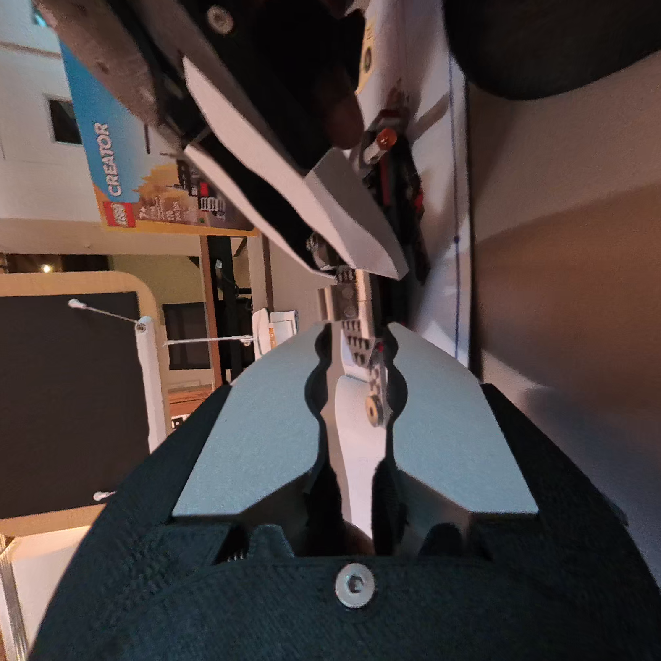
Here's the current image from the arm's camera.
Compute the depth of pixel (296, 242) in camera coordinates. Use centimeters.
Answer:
17.2 cm
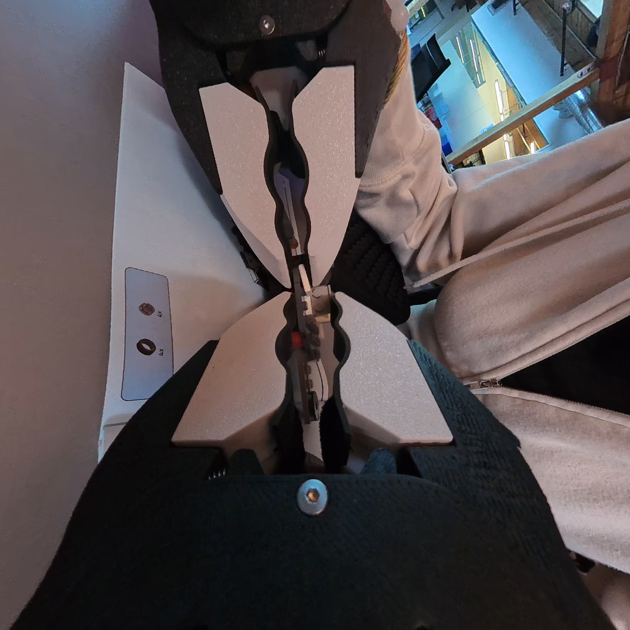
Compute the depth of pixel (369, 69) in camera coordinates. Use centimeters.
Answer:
10.4 cm
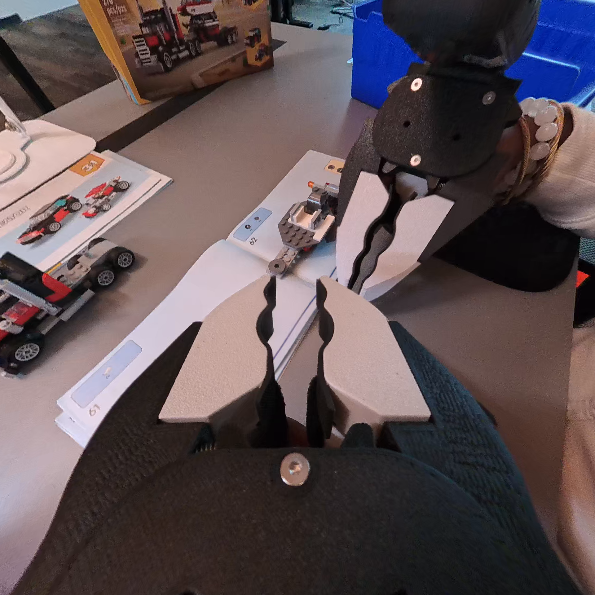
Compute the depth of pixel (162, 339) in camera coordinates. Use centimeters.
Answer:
21.5 cm
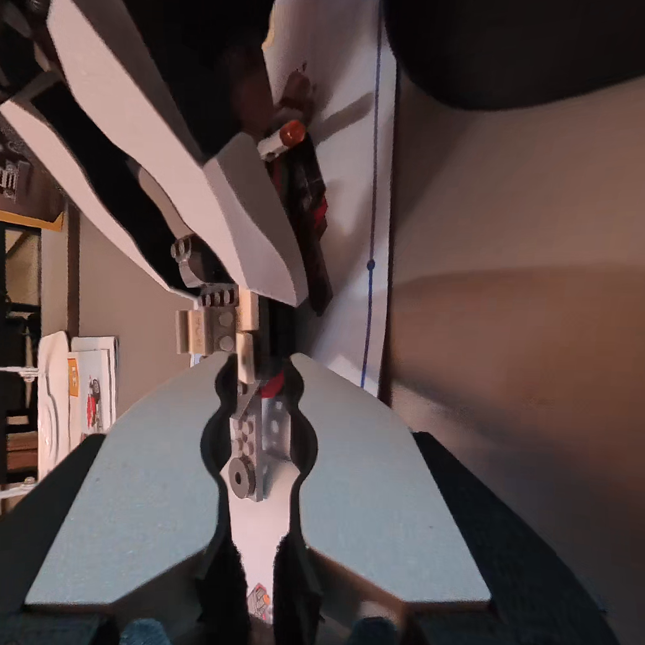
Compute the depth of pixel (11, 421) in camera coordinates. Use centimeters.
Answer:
188.2 cm
